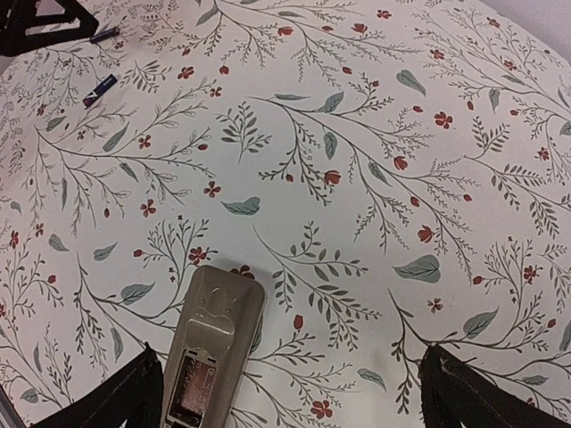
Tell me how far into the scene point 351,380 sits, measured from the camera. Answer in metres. 0.173 metres
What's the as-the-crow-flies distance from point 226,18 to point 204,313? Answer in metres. 0.292 metres
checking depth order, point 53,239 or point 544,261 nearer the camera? Point 544,261
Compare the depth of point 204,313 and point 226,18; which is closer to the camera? Point 204,313
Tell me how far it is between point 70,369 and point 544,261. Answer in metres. 0.396 metres
